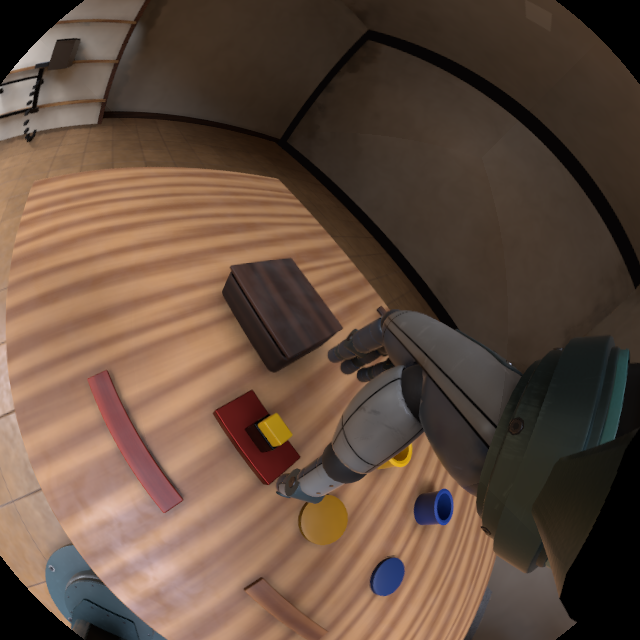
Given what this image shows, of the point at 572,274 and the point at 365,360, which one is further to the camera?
the point at 572,274

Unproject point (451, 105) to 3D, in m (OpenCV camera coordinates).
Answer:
(2.133, -3.479, 2.337)

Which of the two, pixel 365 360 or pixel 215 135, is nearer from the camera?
pixel 365 360

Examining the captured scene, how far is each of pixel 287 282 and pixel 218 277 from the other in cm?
12.2

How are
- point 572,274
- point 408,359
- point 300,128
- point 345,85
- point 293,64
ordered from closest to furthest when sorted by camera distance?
1. point 408,359
2. point 572,274
3. point 293,64
4. point 345,85
5. point 300,128

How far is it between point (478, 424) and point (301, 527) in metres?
0.297

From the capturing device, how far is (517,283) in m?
2.720

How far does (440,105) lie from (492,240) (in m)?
2.438

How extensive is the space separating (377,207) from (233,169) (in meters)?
2.544

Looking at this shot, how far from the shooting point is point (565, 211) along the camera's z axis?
74.08 inches

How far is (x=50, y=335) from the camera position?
0.525 feet

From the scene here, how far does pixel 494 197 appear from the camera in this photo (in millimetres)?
2566

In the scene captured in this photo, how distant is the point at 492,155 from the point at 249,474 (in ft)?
14.170

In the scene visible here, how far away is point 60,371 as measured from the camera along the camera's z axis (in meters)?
0.155

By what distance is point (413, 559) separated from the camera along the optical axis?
0.827 ft

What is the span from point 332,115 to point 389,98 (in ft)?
4.102

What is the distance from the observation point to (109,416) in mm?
172

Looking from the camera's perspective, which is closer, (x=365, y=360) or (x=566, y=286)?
(x=365, y=360)

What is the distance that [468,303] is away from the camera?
3.310 metres

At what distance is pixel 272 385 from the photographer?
1.085 ft

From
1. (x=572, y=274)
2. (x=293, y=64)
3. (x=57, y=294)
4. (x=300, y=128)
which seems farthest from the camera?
(x=300, y=128)

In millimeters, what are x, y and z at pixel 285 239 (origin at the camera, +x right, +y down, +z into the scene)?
(-85, -198, 562)

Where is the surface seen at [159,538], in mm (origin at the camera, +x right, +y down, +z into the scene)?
(-167, 227, 132)
